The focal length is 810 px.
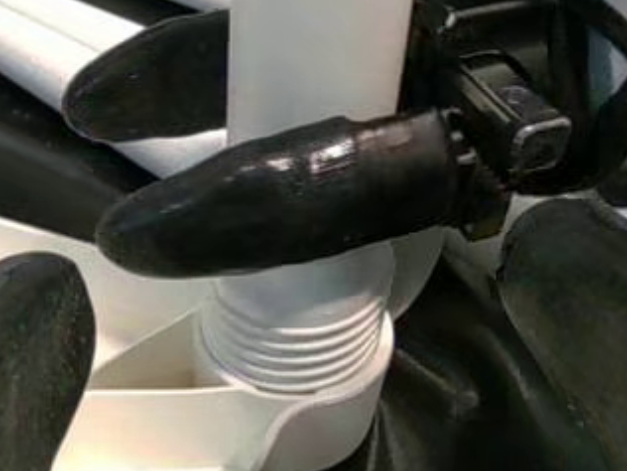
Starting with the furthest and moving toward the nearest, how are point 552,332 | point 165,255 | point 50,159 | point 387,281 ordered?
point 50,159, point 387,281, point 165,255, point 552,332

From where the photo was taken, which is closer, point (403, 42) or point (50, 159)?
point (403, 42)

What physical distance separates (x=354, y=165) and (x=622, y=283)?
6.5cm

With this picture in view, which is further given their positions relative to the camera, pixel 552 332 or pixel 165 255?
pixel 165 255

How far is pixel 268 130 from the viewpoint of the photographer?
0.502 ft

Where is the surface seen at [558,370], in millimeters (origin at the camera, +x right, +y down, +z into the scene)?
(27, 15, 95)

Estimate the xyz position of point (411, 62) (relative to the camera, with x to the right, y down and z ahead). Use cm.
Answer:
(2.0, -3.6, 16.7)

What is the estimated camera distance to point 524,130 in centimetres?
14.5

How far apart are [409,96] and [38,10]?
0.248 metres

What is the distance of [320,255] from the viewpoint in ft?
0.490

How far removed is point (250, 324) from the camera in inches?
7.25

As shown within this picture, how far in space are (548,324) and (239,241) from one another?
0.061 metres

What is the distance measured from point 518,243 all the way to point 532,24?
0.082 m

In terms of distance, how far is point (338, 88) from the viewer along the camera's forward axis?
0.479 feet

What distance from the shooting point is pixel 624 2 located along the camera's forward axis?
0.551ft

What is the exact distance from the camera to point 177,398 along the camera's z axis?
18.6 cm

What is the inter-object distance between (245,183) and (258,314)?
1.99 inches

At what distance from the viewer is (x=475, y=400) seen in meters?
0.247

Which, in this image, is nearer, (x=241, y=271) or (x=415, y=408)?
(x=241, y=271)

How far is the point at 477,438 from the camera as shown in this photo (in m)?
0.237

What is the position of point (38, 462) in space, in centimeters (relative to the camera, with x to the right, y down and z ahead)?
(-2.8, 2.3, 8.2)

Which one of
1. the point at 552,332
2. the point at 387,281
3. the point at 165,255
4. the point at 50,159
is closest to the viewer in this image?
the point at 552,332
